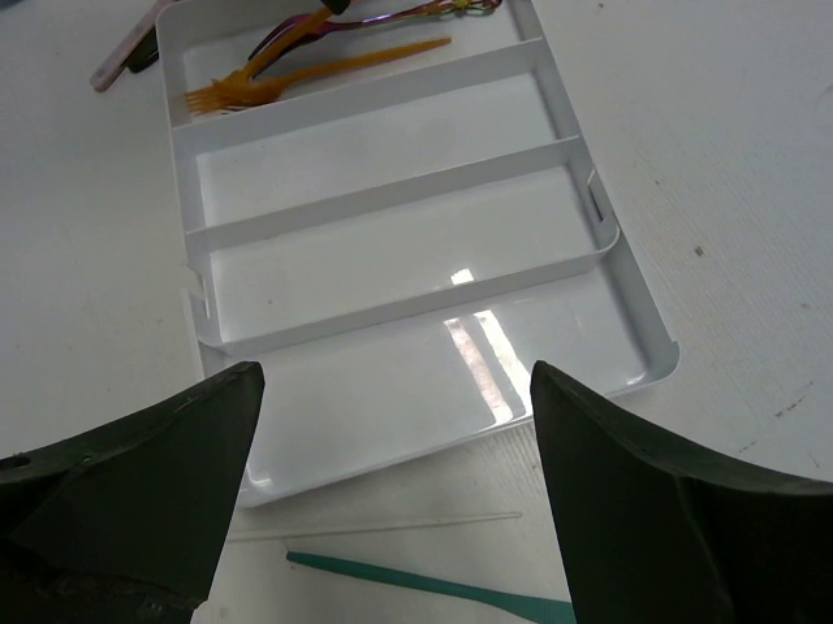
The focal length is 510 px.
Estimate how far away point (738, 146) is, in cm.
35.5
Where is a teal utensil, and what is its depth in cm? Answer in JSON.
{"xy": [504, 601], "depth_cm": 29.4}
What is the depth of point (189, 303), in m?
0.310
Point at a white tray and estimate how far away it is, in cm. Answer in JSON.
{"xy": [404, 237], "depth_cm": 35.0}
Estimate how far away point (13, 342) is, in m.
0.352
